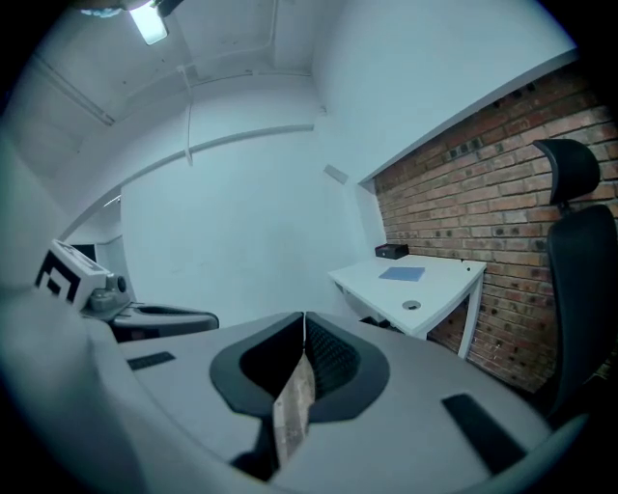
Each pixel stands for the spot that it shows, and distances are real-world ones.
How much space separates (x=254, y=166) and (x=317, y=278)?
3.825 ft

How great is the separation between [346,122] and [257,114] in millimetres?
871

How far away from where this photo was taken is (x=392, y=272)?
75.8 centimetres

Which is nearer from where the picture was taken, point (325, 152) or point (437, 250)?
point (437, 250)

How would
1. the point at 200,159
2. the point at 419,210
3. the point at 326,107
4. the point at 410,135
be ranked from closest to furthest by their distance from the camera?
the point at 410,135 < the point at 419,210 < the point at 200,159 < the point at 326,107

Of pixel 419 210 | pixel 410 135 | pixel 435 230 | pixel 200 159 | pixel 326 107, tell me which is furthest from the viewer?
pixel 326 107

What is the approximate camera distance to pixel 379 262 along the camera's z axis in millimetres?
1017

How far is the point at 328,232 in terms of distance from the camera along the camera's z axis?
4.302 ft

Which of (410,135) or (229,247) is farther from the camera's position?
(229,247)

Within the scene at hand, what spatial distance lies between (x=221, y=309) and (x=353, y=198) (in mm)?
1560

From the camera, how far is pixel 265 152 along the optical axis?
120.6cm

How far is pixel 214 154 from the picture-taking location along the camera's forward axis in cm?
112.1

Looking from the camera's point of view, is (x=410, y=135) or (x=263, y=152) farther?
(x=263, y=152)

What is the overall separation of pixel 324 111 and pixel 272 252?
1.570m

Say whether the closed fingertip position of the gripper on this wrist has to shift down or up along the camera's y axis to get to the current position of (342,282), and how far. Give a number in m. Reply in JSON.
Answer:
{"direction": "down", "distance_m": 0.187}

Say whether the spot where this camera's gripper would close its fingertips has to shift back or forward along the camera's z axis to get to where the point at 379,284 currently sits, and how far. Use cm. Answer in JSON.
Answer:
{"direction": "forward", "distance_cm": 57.6}

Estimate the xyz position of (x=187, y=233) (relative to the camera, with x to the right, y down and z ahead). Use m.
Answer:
(-1.075, -0.089, 1.095)

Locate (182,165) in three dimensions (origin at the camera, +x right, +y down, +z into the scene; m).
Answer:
(-1.226, -0.757, 1.063)

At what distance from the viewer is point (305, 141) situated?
127.4cm

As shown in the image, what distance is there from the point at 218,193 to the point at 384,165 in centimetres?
134.5

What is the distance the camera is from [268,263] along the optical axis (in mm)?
1224

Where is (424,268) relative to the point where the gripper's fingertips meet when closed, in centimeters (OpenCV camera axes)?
(63.2, 8.6, 55.1)

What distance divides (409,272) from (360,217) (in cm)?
65.1

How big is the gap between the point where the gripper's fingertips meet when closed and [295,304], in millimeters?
1275

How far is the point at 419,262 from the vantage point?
2.523 ft

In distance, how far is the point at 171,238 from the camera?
1.065 meters

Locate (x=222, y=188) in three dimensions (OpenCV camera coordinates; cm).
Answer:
(-75.4, -48.1, 114.6)
